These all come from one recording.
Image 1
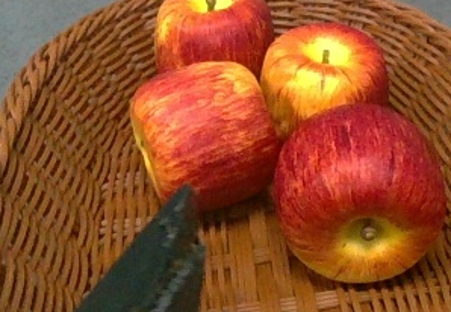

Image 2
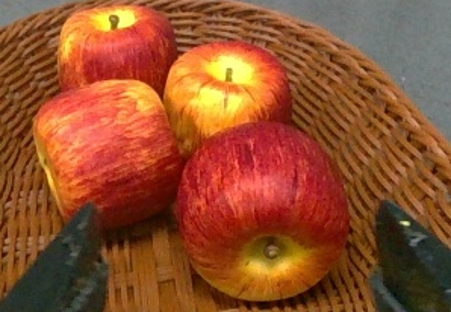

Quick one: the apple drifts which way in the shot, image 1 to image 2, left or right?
left
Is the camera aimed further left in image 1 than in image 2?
yes
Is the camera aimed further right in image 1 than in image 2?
no
